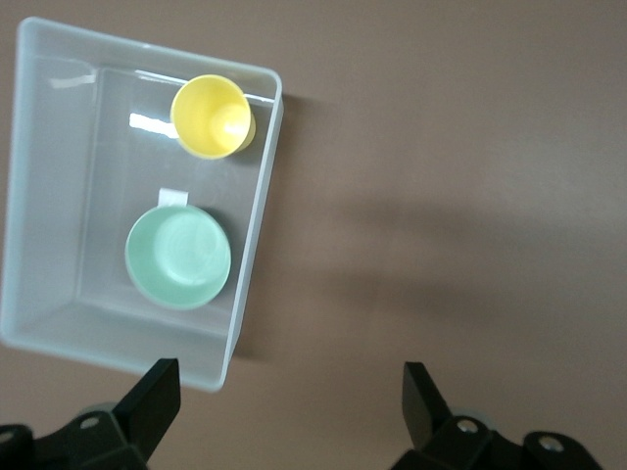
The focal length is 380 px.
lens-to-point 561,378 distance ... 48 centimeters
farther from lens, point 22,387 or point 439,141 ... Point 22,387
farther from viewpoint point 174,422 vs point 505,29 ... Point 174,422
